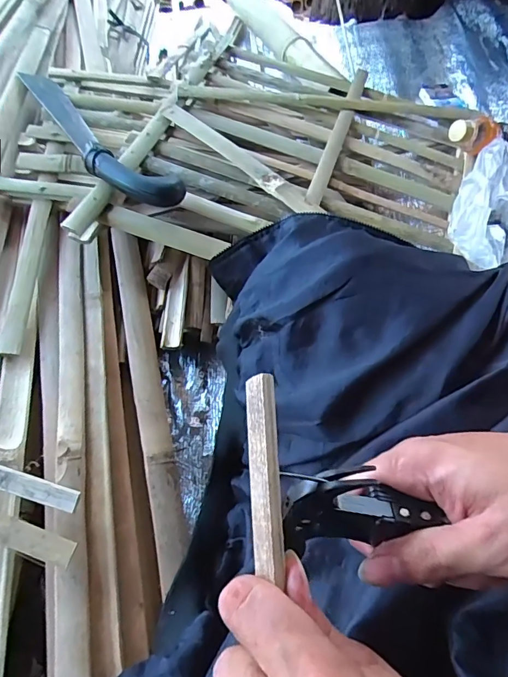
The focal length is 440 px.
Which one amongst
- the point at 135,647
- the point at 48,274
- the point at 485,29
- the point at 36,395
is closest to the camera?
the point at 135,647

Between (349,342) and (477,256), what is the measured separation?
279 mm

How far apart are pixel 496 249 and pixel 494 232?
31 mm

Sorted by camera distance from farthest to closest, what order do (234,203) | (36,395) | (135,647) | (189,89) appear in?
(189,89), (234,203), (36,395), (135,647)

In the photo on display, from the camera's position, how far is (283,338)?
39.9cm

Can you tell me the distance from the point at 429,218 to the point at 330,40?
544mm

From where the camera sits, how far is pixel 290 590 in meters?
0.165

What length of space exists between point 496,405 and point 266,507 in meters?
0.230

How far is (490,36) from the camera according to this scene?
0.941 m

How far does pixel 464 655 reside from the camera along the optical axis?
249mm

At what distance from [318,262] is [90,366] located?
0.889 ft

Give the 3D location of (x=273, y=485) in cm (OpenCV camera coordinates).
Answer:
(0.8, 5.9, 17.5)

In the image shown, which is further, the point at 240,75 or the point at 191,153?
the point at 240,75

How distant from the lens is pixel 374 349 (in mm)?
358

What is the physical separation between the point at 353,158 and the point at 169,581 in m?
0.599

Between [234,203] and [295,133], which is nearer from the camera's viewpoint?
[234,203]

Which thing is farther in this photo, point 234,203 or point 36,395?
point 234,203

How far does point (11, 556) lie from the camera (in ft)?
1.229

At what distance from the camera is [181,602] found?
0.399m

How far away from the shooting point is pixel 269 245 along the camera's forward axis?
1.711 feet

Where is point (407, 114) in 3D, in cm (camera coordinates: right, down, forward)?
(25.0, -36.5, 70.9)

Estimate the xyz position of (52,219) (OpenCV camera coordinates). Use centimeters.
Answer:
(-25.9, -15.3, 56.0)

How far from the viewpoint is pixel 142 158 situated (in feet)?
1.911
